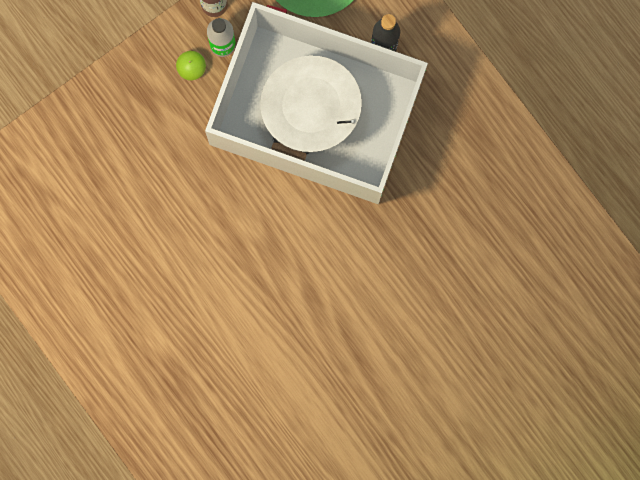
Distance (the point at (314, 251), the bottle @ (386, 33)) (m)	0.51
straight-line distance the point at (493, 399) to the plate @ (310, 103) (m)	0.76
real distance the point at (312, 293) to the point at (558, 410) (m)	0.60
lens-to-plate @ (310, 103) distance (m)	3.78
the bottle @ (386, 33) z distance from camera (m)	3.72
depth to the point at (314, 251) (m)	3.84
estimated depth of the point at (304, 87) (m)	3.79
